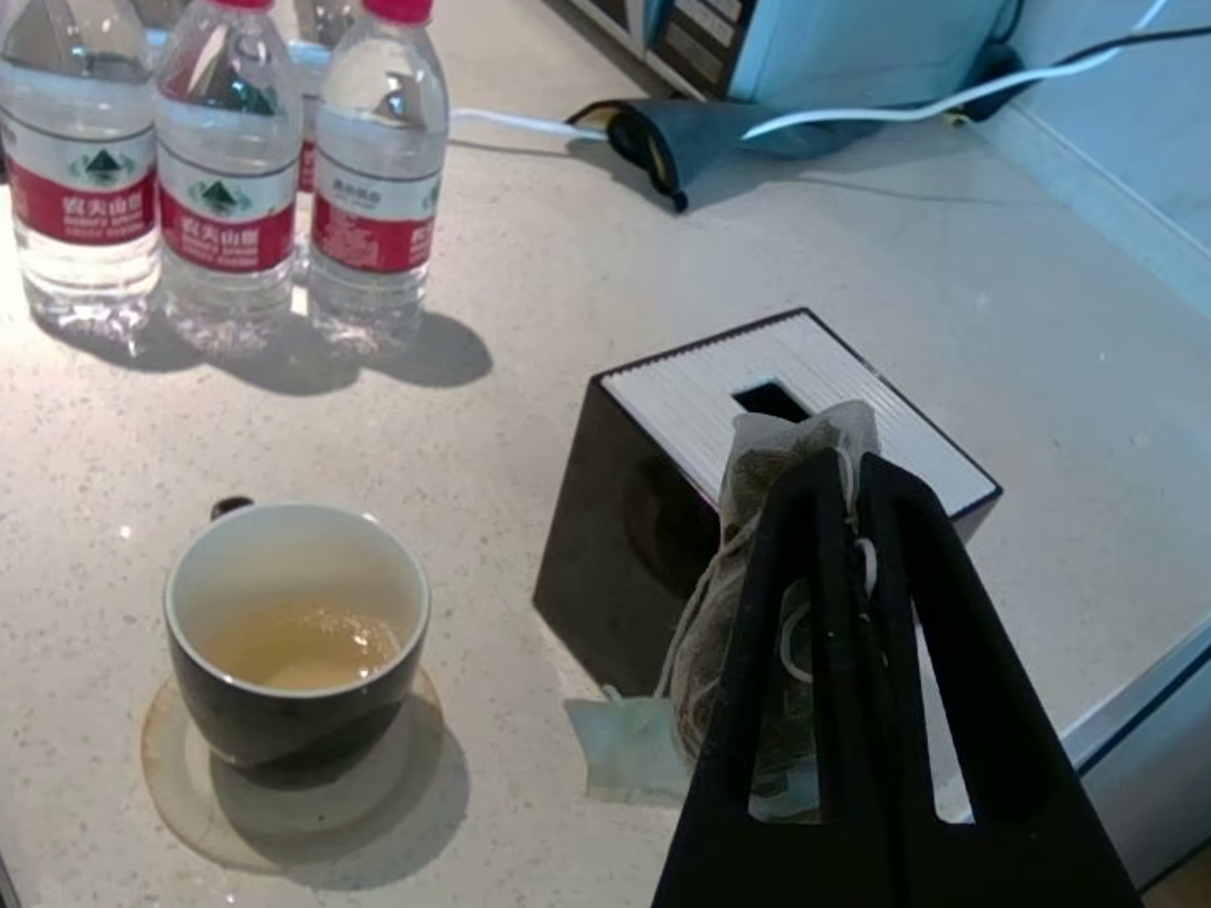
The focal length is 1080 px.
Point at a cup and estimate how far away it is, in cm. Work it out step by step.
Location: (280, 554)
Opposite edges: (297, 502), (297, 766)
Span in pixels = 766 − 502 = 264 px
Actual span ≈ 10.2 cm
Depth = focal length × actual span / span in pixels = 1080 × 10.2 / 264 = 41.7 cm
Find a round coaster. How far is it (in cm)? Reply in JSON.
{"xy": [265, 827], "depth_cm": 43.5}
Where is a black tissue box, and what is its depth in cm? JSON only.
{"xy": [633, 529], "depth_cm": 45.1}
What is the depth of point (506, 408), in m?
0.624
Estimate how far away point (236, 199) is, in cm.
51.4
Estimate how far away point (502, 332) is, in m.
0.664
